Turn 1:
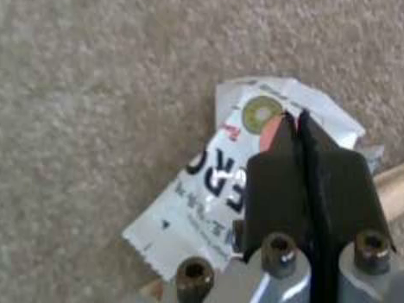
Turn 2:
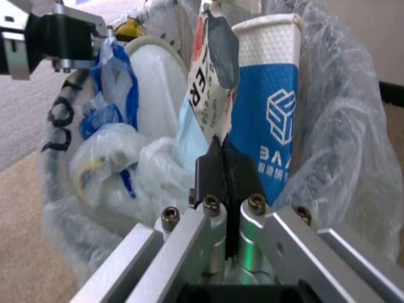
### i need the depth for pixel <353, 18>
647 mm

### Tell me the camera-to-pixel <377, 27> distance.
620 mm

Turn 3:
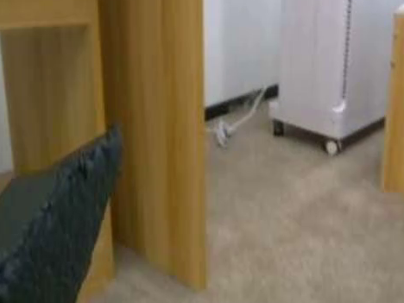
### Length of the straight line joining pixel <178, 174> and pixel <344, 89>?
754 mm

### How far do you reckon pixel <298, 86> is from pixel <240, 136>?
259 mm

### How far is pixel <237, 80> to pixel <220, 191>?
758 mm

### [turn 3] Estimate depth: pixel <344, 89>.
1298 mm

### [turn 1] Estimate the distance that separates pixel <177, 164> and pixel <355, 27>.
97 mm

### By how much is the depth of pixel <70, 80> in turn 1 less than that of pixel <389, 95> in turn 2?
477 mm

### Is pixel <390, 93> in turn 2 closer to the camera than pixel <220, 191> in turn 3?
Yes

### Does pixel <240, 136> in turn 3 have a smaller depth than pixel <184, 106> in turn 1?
No

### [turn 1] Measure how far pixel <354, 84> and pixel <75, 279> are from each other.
132 mm

